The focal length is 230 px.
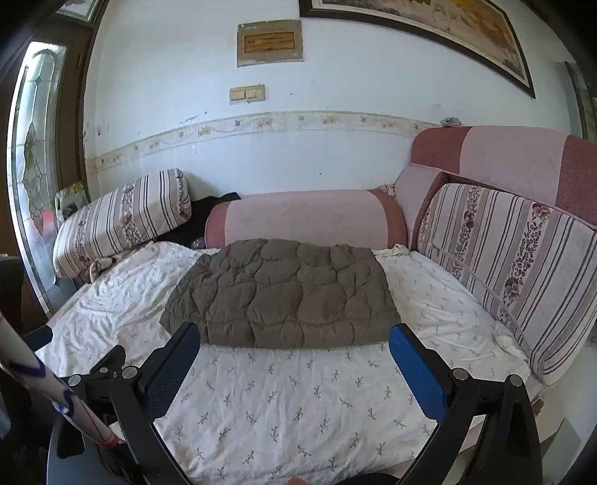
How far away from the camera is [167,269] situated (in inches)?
29.65

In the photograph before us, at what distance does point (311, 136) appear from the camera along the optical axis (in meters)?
0.98

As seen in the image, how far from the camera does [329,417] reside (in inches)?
11.75

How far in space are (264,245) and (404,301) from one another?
0.42 metres

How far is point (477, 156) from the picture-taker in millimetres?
523

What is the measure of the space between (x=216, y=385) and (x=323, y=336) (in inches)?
8.90

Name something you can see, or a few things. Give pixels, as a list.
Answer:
- striped back cushion [518,268]

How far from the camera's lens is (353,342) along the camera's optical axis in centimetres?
42.8

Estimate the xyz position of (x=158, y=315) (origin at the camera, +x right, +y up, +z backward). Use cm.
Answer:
(-37.6, -15.9, -53.5)

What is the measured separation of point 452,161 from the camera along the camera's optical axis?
2.185ft

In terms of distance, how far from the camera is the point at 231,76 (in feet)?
2.73

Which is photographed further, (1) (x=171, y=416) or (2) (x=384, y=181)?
(2) (x=384, y=181)

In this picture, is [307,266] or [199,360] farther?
[307,266]

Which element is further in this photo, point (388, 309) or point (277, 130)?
point (277, 130)

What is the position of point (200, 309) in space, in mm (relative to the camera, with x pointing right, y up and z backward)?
(-211, -116, -467)

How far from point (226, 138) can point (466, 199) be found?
3.433 feet

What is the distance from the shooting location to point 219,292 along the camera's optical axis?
497mm

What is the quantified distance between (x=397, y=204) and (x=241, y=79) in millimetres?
955
